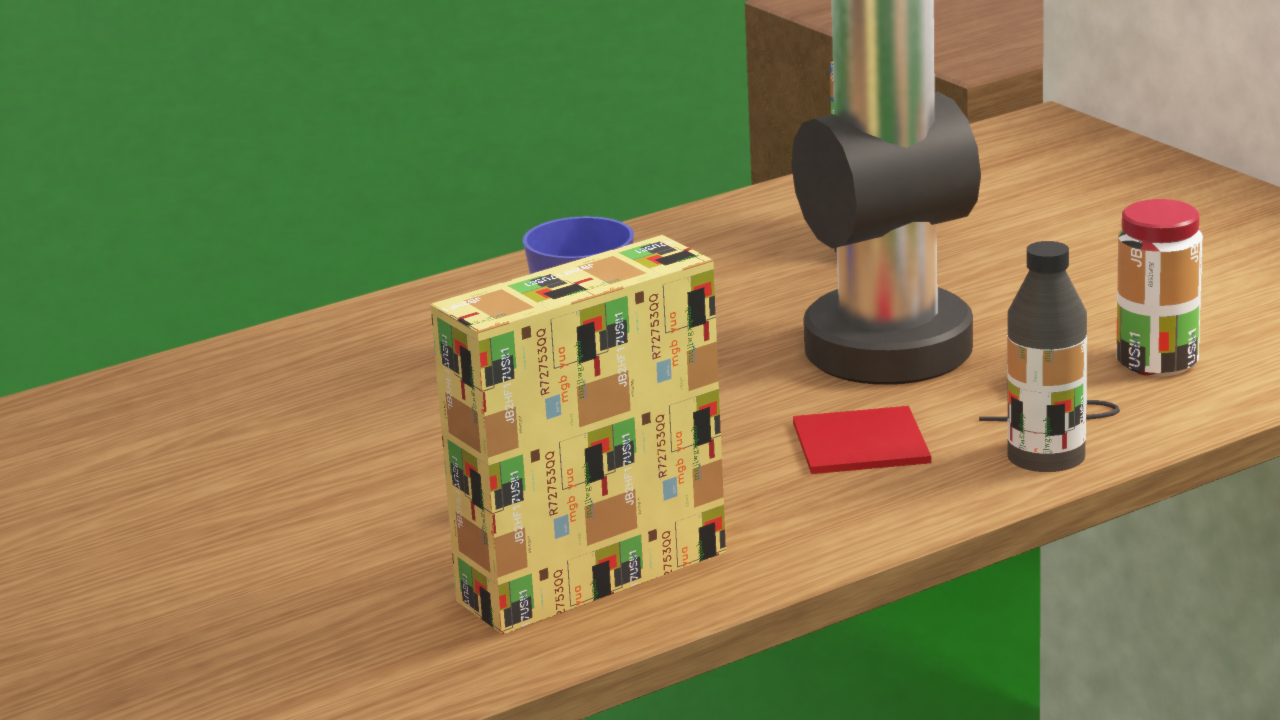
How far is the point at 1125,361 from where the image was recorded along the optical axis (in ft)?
7.43

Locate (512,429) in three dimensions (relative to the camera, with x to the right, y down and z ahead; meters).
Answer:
(-0.082, 0.045, 1.892)

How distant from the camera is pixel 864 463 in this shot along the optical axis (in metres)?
2.14

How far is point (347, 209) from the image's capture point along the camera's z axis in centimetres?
468.7

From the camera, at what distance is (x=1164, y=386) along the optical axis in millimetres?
2244

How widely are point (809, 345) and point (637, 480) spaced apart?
1.240 feet

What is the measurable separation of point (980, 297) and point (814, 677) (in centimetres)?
94.0

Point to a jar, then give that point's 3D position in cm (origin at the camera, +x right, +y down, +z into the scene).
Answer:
(1159, 287), at (39.5, -5.5, 222.4)

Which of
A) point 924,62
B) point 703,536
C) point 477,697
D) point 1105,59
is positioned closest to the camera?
point 477,697

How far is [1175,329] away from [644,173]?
2.58 metres

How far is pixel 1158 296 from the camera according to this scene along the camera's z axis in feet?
7.31

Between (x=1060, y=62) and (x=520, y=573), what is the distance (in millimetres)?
1108

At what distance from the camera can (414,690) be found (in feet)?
6.17

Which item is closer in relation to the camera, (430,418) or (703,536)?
(703,536)

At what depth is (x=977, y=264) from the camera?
8.159 ft

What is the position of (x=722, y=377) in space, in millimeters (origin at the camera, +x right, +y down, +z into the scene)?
(65, 14, 2301)

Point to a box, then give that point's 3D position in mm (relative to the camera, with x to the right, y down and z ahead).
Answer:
(580,430), at (-39, 46, 1924)

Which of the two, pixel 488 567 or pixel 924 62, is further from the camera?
pixel 924 62

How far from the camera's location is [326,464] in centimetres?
219.3
